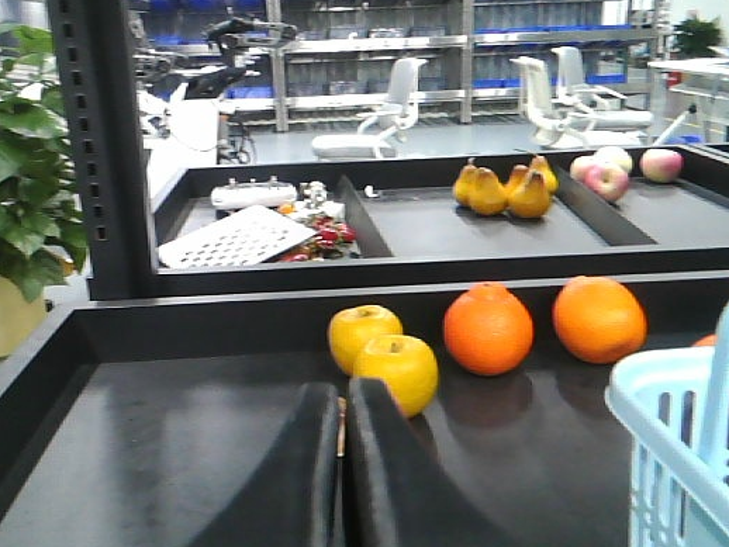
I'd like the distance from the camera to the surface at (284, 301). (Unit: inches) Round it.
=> 31 inches
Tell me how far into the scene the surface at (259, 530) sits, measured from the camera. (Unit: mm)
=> 75 millimetres
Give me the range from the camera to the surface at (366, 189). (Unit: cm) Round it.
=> 151 centimetres
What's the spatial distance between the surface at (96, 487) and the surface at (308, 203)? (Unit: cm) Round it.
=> 82 centimetres
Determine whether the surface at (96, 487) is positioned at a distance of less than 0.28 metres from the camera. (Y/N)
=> N
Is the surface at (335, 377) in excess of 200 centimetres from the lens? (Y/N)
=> N
